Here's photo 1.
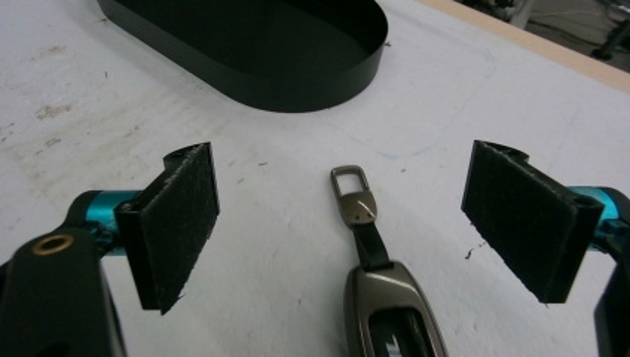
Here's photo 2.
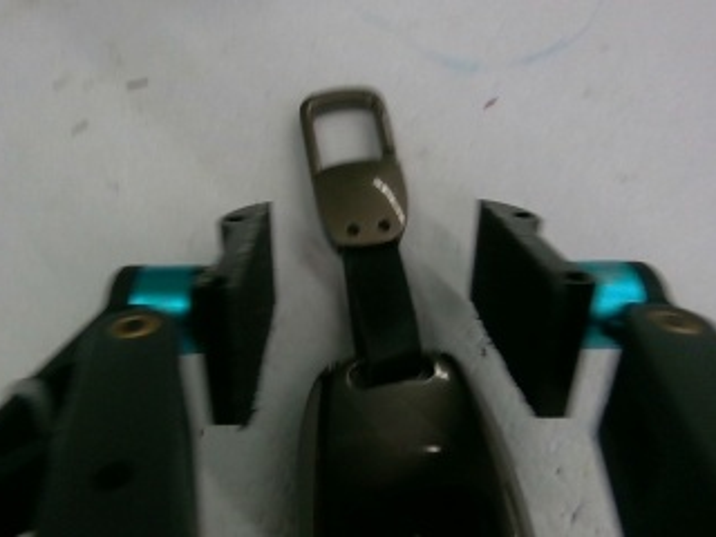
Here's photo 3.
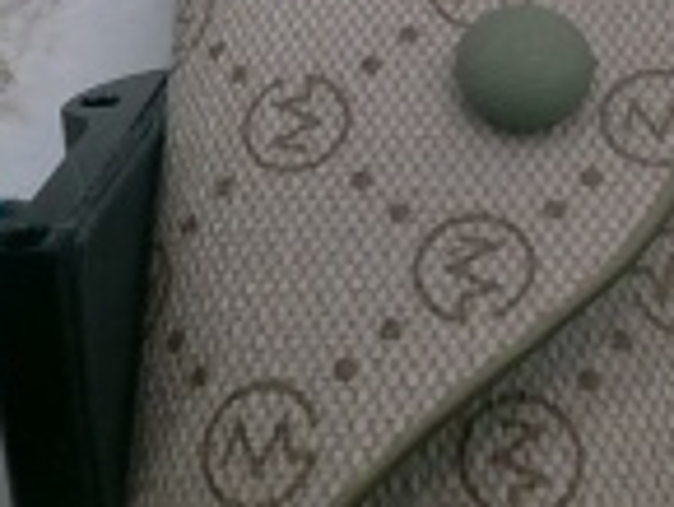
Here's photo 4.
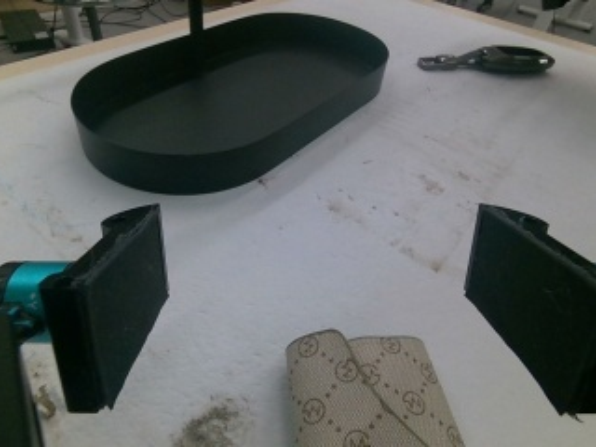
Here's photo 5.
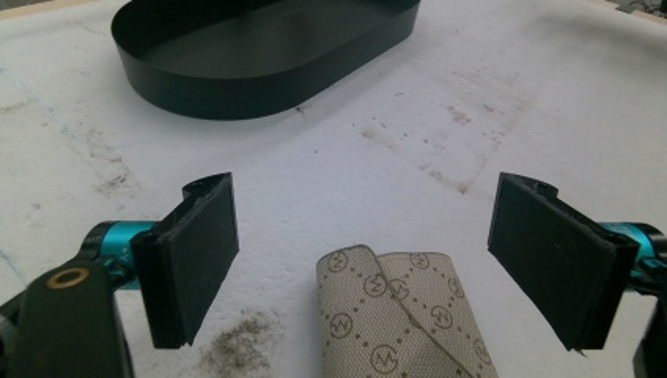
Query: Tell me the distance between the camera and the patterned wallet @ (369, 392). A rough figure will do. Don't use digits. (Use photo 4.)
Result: fourteen centimetres
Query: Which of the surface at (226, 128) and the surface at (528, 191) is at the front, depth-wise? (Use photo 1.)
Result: the surface at (528, 191)
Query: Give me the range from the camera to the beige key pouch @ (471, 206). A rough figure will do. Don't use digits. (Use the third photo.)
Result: eight centimetres
